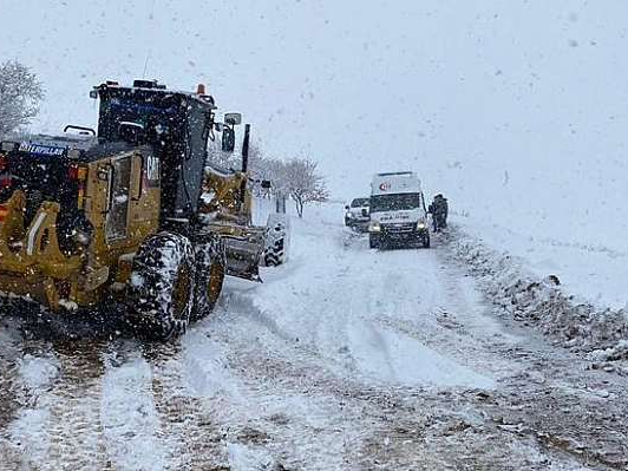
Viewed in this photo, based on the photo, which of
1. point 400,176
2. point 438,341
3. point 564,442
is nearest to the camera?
point 564,442

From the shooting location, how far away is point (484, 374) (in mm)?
7103

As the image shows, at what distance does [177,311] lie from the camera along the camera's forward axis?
836 centimetres

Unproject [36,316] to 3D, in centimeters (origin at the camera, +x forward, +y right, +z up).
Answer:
(831, -313, -92)

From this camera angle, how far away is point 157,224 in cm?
944

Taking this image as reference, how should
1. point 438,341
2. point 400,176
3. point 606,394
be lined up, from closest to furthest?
point 606,394 < point 438,341 < point 400,176

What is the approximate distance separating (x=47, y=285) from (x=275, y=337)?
8.82 feet

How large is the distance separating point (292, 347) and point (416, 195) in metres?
17.1

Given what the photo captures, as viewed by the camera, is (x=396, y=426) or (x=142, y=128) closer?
(x=396, y=426)

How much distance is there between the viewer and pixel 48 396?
234 inches

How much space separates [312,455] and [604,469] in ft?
6.03

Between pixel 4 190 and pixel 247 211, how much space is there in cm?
647

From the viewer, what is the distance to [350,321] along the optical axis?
9.40 meters

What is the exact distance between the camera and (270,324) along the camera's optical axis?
29.8ft

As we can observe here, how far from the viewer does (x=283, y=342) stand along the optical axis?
8204 millimetres

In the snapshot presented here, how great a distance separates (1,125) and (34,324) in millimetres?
27220

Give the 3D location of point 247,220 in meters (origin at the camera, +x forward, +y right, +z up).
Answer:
(13.75, -1.23, 0.28)

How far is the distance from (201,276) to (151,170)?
1.42 m

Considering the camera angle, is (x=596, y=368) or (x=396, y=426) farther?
(x=596, y=368)

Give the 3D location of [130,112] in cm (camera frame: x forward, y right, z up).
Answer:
(953, -236, 158)

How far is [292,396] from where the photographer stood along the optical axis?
615 cm

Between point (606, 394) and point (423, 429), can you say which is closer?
point (423, 429)

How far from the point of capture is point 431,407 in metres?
5.91
